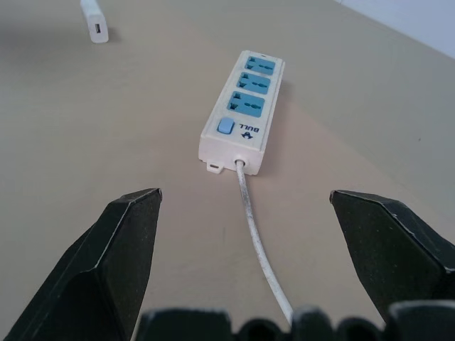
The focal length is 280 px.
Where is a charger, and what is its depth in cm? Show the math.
Position in the image: (94, 20)
Edges: (87, 23), (105, 17)
Size in pixels = sqrt((105 - 87)**2 + (23 - 17)**2) = 19 px
Actual size ~ 2.4 cm
Distance = focal length * actual size / size in pixels = 280 * 2.4 / 19 = 35.4 cm
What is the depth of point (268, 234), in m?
0.24
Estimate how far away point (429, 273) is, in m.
0.06
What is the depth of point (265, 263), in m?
0.22
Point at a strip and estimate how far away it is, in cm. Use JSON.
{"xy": [242, 106], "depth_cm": 27.3}
